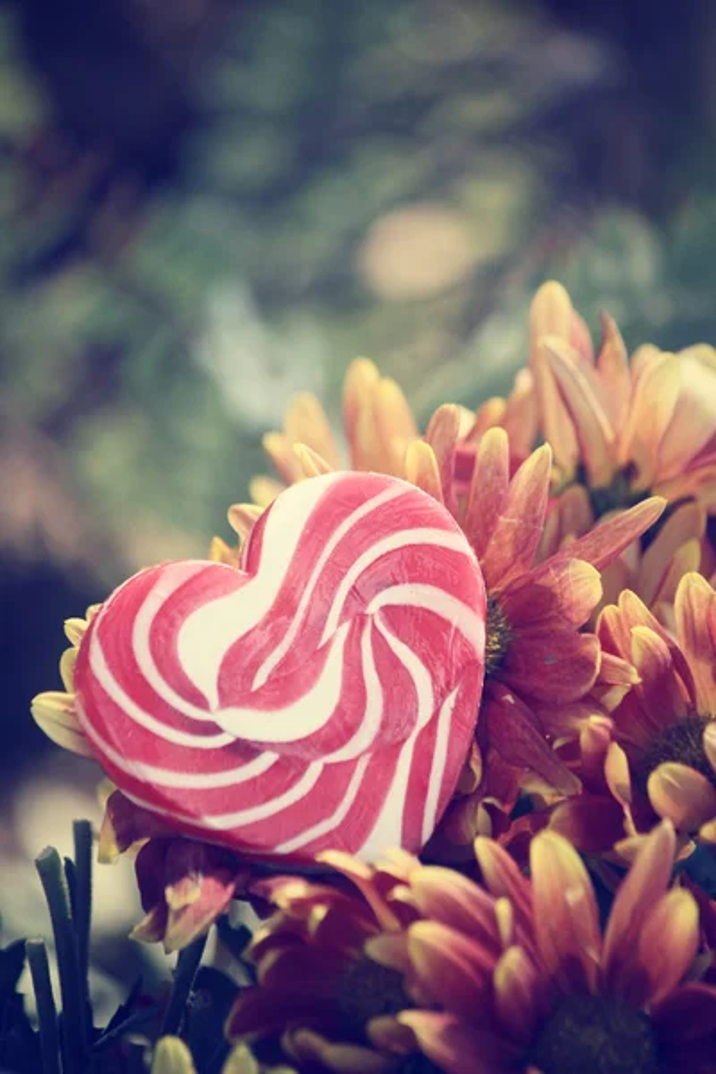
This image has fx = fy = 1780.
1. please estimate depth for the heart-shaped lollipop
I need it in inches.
9.9 inches
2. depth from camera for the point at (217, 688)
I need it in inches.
9.8 inches
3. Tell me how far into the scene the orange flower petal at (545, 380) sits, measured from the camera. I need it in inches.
11.8 inches
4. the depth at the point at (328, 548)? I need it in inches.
10.1 inches
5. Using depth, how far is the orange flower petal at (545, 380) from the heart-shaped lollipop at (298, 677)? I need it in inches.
3.1 inches
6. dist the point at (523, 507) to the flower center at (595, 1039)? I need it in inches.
3.0 inches
